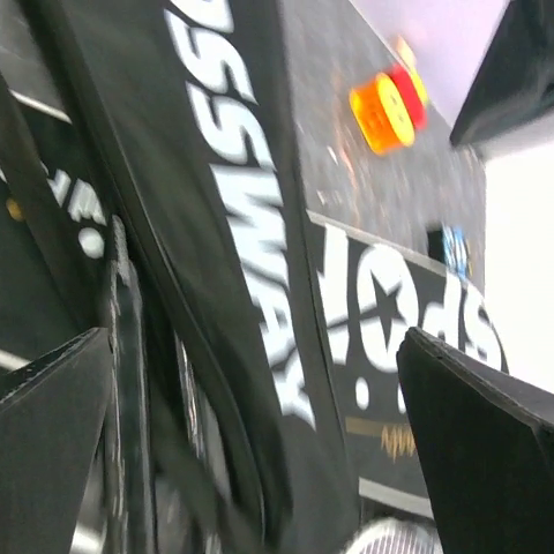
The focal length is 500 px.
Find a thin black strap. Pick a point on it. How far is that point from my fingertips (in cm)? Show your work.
Where the fingertips would meet: at (252, 335), depth ≈ 15.0 cm
Thin black strap: at (4, 127), depth ≈ 22.8 cm
Ahead = object depth − fingertip depth = 22.8 − 15.0 = 7.8 cm
Right of the fingertips ≈ -11.5 cm
Down from the fingertips ≈ -8.6 cm
Straight-line distance = √(ahead² + right² + down²) = √(7.8² + (-11.5)² + (-8.6)²) = 16.3 cm
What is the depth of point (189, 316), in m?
0.247
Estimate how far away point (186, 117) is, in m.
0.261
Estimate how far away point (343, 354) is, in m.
0.387
